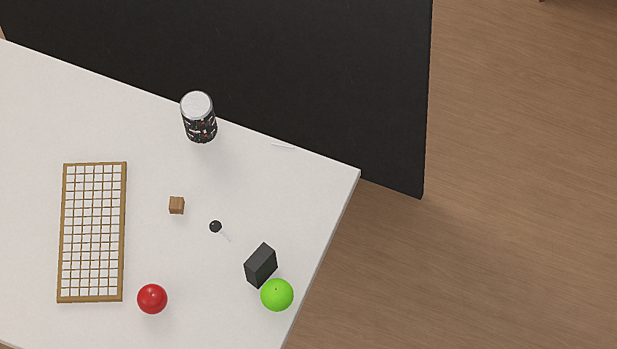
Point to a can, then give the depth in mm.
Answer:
[198, 117], 3372 mm

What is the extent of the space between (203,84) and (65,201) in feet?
3.148

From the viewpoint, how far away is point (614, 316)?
13.957 feet

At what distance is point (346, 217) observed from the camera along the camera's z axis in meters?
4.396

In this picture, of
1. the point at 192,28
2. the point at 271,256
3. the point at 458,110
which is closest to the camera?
the point at 271,256

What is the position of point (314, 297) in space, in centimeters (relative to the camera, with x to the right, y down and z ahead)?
(1.6, 31.3, 431.0)

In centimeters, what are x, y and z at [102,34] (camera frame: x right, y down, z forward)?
(-52.2, -35.6, 429.2)

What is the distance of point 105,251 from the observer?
3378 millimetres

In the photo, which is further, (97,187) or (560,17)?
(560,17)

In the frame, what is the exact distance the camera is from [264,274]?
10.881ft

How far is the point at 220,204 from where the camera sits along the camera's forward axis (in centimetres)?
342.4

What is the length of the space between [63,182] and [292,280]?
515 millimetres

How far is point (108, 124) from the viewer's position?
11.513 ft

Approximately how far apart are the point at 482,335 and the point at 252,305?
1.077 meters

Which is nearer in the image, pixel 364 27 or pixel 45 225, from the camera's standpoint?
pixel 45 225

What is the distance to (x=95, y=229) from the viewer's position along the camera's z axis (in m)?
3.395

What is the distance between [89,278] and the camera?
335.5cm

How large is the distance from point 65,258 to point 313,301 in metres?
1.069

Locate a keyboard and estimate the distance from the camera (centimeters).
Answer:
(92, 233), 339.6 centimeters
